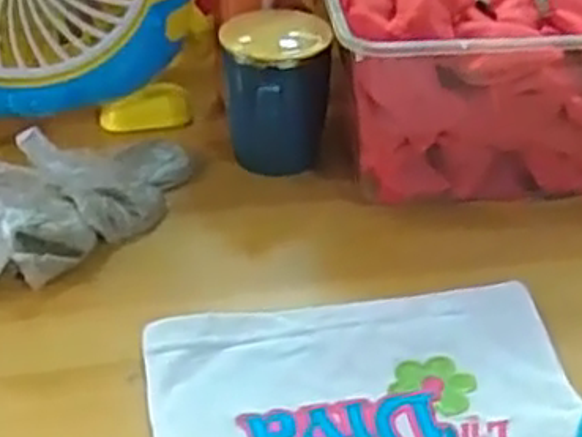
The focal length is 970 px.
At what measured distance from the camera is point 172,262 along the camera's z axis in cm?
64.7

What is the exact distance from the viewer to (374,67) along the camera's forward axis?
0.60 m

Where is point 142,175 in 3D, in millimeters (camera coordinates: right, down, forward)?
(-103, -30, 685)

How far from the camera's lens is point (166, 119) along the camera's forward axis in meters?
0.76

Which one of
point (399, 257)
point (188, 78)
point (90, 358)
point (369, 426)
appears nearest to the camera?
point (369, 426)

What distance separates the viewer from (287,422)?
20.67 inches

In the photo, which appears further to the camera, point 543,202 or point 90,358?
point 543,202

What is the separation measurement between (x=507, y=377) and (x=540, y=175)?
0.17 meters

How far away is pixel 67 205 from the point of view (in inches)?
24.79

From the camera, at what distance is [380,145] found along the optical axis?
24.89 inches

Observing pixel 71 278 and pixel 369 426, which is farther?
pixel 71 278

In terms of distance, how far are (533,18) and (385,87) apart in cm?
11.8

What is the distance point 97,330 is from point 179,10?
0.26m

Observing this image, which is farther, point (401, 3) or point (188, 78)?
point (188, 78)

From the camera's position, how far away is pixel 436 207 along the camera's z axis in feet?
2.30

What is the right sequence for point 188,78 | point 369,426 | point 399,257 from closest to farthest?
point 369,426
point 399,257
point 188,78

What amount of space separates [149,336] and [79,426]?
0.06 m

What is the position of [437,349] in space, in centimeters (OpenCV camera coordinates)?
(8.6, 7.7, 56.4)

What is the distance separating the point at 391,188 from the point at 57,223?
0.22 meters

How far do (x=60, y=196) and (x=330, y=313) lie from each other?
0.19 metres

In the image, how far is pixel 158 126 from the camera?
0.76 metres

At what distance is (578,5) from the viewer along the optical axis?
64.4cm

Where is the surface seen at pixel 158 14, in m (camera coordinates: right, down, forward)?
(-0.096, -0.149, 0.714)
